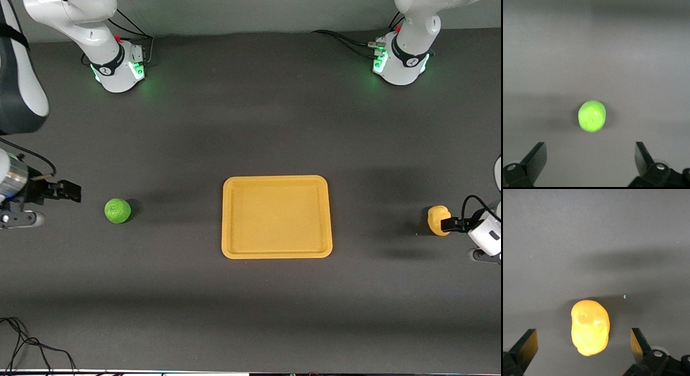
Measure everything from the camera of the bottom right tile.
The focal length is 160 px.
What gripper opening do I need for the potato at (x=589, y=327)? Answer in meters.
0.059m or so.

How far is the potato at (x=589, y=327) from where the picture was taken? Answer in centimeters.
23.6cm.

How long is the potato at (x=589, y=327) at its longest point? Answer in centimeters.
I'd say 8.9cm.

